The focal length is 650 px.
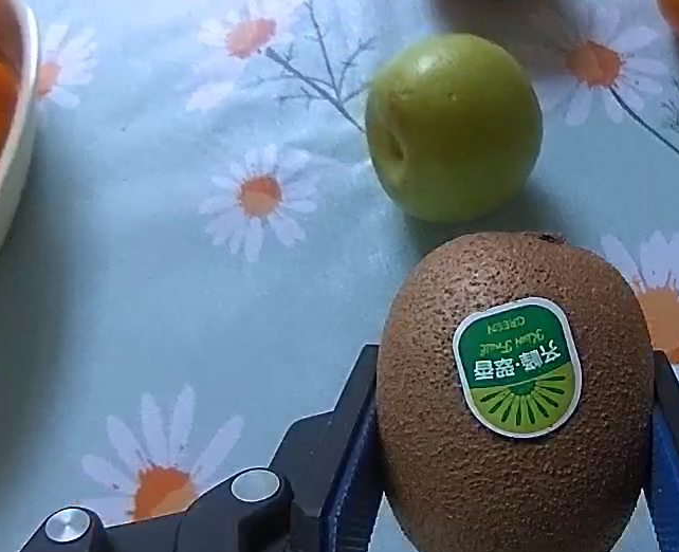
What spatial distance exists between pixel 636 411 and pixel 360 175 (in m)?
0.136

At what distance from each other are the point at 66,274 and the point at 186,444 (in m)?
0.074

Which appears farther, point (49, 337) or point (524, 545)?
point (49, 337)

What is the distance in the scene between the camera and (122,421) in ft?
0.620

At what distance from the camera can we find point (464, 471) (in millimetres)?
92

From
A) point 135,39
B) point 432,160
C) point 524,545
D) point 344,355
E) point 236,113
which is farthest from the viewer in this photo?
point 135,39

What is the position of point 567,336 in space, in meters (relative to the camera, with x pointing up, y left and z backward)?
(-0.009, -0.033, -0.093)

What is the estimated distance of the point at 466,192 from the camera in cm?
17.0

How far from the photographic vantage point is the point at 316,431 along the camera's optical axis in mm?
99

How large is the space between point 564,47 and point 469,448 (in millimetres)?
182

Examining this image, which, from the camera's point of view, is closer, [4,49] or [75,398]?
[75,398]

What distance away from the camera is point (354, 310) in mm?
192

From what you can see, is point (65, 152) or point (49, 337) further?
point (65, 152)

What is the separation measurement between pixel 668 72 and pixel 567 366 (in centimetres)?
17.2

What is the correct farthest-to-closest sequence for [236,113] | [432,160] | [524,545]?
[236,113], [432,160], [524,545]

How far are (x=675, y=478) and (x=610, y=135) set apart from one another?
15.4cm

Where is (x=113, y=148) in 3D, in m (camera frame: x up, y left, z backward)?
(0.044, 0.086, -0.231)

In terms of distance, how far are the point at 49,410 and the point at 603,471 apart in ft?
0.559

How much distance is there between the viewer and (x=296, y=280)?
19.9 cm

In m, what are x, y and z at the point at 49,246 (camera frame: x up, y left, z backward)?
(0.007, 0.105, -0.218)

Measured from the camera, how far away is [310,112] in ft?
0.733

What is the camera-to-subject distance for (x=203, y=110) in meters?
0.231

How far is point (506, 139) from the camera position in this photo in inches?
6.41
